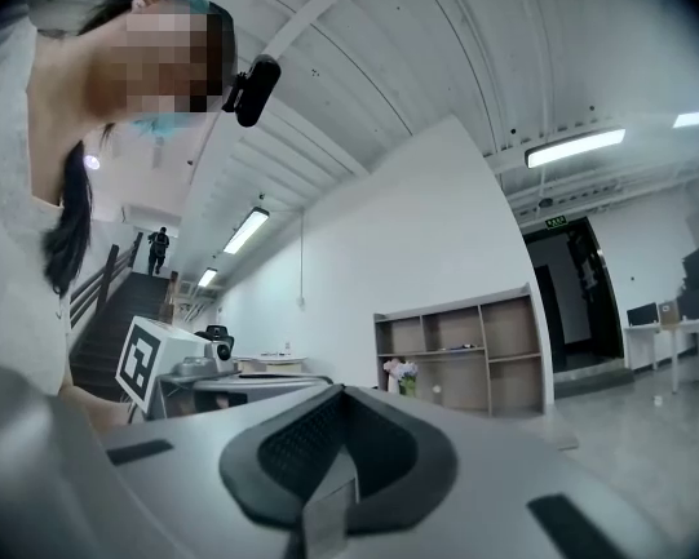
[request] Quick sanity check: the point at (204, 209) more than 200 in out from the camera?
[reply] no
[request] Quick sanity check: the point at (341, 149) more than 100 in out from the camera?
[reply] no
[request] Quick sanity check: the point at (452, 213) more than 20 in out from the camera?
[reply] yes
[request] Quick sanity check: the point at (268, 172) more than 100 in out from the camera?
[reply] no
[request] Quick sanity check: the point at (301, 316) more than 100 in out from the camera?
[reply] no
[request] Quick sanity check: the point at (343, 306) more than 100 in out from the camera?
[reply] no
